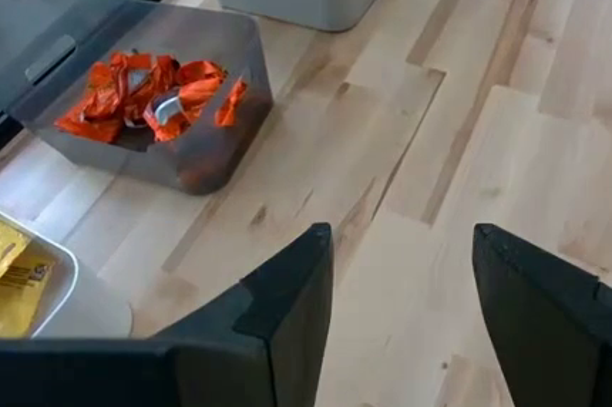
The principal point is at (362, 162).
The yellow candy packet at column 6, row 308's position minus the fingertip position, in camera axes x right, y down, z forward, units of cm: what is it?

(-26.2, 8.4, 21.2)

